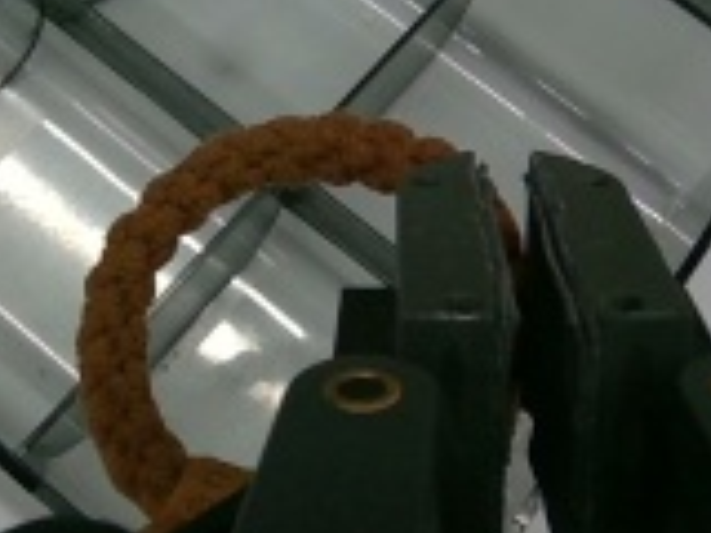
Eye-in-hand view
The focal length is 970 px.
Measured from the camera, the surface at (15, 24) is 17.9 cm away.
Looking through the camera, the surface at (708, 202) is about 18.3 cm away.
From the lens, the surface at (366, 379) is about 7.1 cm away.
For the surface at (459, 108) versus the surface at (553, 366), closer to the camera is the surface at (553, 366).
The camera is separated from the surface at (491, 108) by 19.4 cm.
The surface at (228, 410) has a depth from the camera of 17.3 cm.
distance from the surface at (228, 410) to the surface at (459, 108) is roughly 7.4 cm
